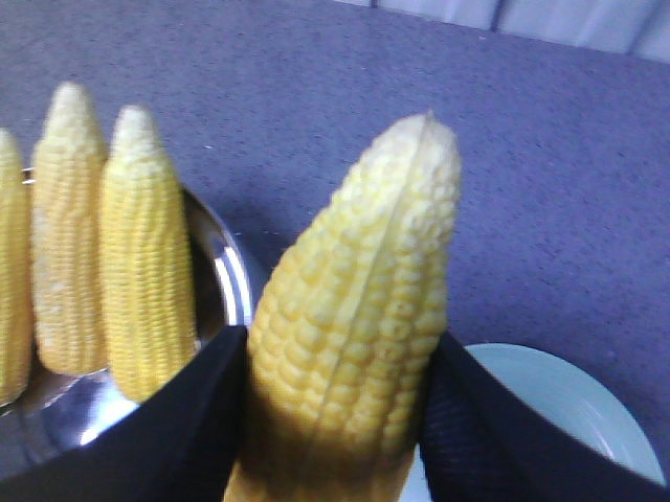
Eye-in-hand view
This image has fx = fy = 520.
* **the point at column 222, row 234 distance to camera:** 304 millimetres.
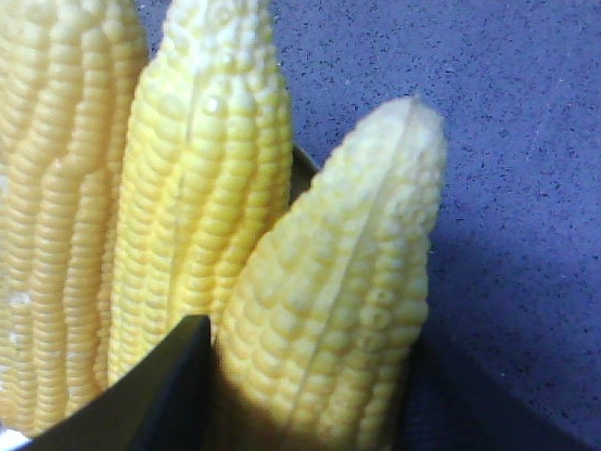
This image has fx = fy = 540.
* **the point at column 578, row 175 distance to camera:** 302 millimetres.
